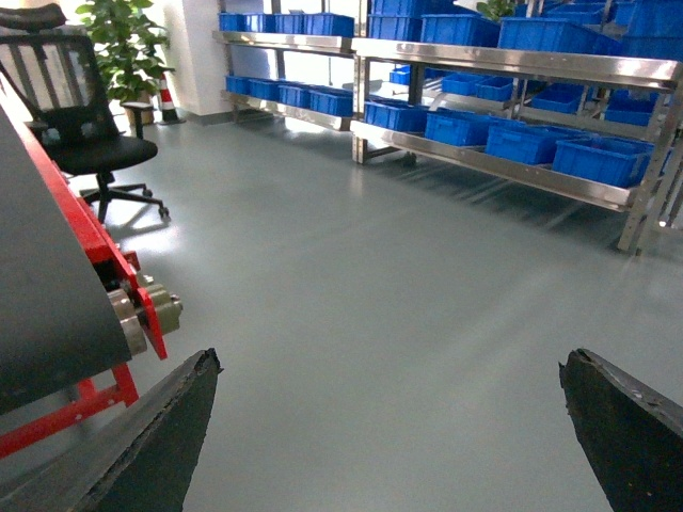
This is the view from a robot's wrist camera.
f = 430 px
need distance the point at 102,331 to the point at 630,177
Use meters. Answer: About 2.354m
Camera distance of the point at 372,33? Use meters. Answer: About 2.807m
Depth to the point at 102,331, please. Use meters. Answer: About 0.475m
Let me check the distance from the point at 95,352 to the point at 607,479. Use meters. Answer: About 0.511m
Who's closer to the camera, the point at 444,131 or the point at 607,479? Answer: The point at 607,479
I'm trying to tell which is farther from the camera, the point at 630,177 or the point at 109,296. Answer: The point at 630,177
From where this photo was taken, how far away is the point at 95,352? Use meters. Answer: About 0.471m
Quick check: how far is the point at 444,131 from the point at 372,33? Use meters. Answer: About 0.827m
